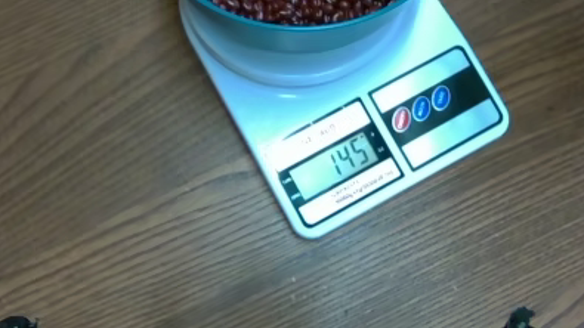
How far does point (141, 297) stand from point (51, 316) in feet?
0.187

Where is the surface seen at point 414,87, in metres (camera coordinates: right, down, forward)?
(0.076, -0.047, 0.302)

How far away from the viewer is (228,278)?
0.961ft

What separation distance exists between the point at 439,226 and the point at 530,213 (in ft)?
0.189

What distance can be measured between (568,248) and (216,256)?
217 mm

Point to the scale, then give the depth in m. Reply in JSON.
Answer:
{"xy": [250, 130], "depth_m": 0.294}

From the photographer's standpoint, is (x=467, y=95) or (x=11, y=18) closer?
(x=467, y=95)

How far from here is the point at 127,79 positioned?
0.324m

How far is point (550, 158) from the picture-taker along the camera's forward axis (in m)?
0.313

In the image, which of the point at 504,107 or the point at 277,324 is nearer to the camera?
the point at 277,324

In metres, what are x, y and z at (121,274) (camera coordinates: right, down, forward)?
(-0.106, 0.069, 0.293)

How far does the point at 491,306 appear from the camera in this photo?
0.291 meters

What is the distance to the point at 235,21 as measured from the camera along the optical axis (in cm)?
22.2

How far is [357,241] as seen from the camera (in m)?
0.299

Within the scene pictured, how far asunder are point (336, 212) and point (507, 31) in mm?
175

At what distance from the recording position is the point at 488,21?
13.20 inches

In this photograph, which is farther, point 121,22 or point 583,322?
point 121,22

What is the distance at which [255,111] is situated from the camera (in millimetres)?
297
